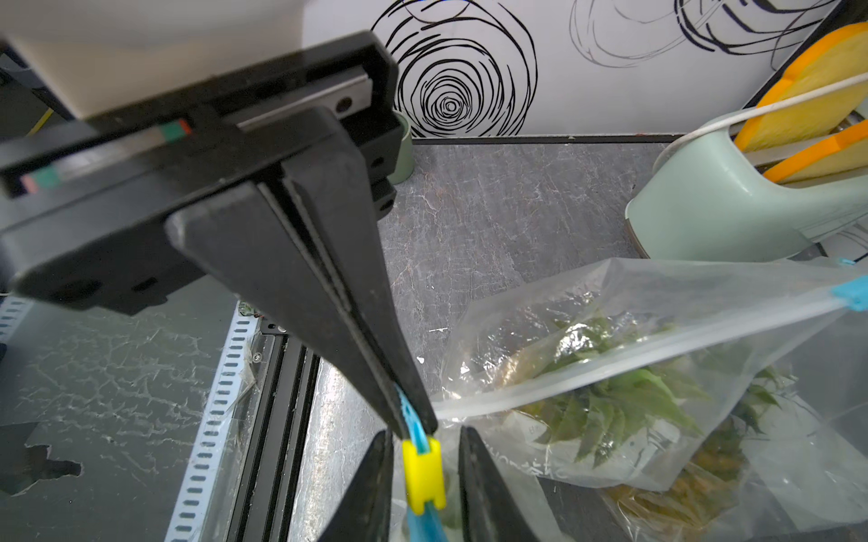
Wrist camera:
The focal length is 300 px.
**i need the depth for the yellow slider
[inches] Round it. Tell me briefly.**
3 inches or so.

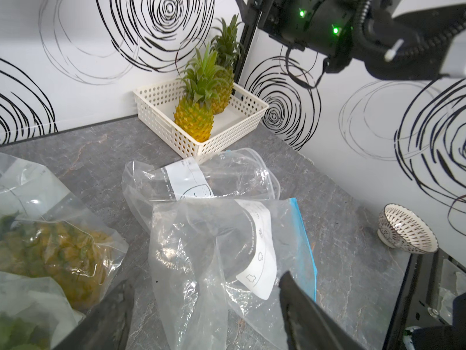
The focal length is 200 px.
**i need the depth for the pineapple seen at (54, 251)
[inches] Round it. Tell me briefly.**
9 inches or so.

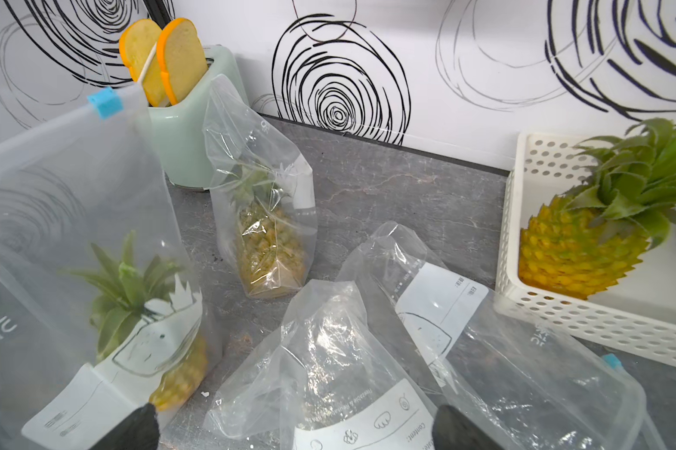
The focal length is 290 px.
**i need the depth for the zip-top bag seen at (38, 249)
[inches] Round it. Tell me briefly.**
7 inches or so.

